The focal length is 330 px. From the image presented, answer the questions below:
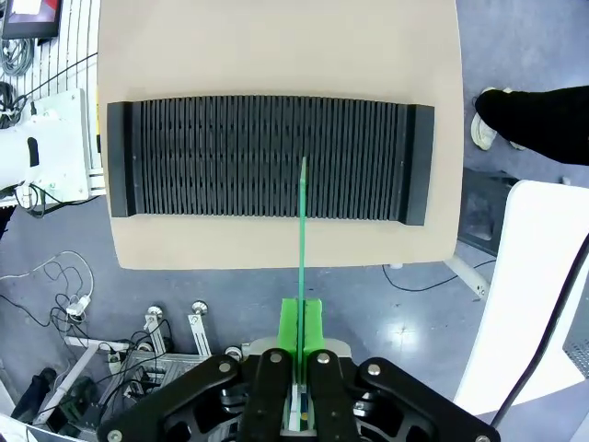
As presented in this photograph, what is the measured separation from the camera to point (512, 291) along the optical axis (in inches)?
22.51

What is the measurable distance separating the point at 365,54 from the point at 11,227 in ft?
6.899

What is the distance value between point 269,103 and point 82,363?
1.750m

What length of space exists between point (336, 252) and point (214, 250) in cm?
19.9

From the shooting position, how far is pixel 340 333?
1.644 metres

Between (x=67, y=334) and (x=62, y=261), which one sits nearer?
(x=62, y=261)

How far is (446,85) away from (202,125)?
1.266 ft

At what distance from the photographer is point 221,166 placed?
0.471 m

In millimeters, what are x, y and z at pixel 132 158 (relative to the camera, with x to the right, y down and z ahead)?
(-251, -111, 460)

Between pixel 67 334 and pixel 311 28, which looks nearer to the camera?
pixel 311 28

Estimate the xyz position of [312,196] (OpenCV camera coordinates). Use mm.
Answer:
(26, -50, 486)

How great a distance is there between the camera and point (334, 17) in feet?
1.390

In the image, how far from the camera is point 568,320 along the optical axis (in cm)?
60.2

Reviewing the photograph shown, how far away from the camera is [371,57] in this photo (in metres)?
0.442

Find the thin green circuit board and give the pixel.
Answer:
(302, 221)

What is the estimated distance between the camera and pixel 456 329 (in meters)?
1.664

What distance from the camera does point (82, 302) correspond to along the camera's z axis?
60.36 inches

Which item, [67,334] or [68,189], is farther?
[67,334]
